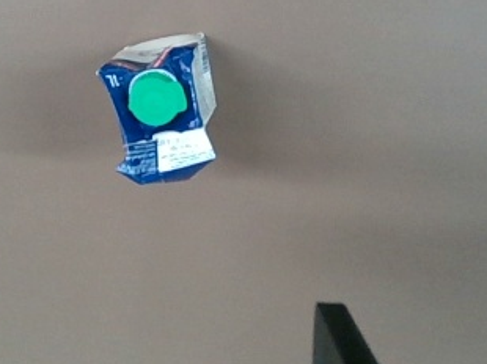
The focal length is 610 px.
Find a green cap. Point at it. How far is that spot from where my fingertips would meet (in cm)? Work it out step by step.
Where the fingertips would meet: at (141, 317), depth ≈ 16.4 cm
Green cap: at (157, 98), depth ≈ 36.8 cm
Forward = object depth - fingertip depth = 36.8 - 16.4 = 20.4 cm
Right of the fingertips ≈ -0.3 cm
Down from the fingertips ≈ -5.9 cm
Straight-line distance = sqrt(forward^2 + right^2 + down^2) = sqrt(20.4^2 + (-0.3)^2 + (-5.9)^2) = 21.2 cm
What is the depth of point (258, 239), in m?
0.581
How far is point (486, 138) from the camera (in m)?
0.553
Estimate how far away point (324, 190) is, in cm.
56.9
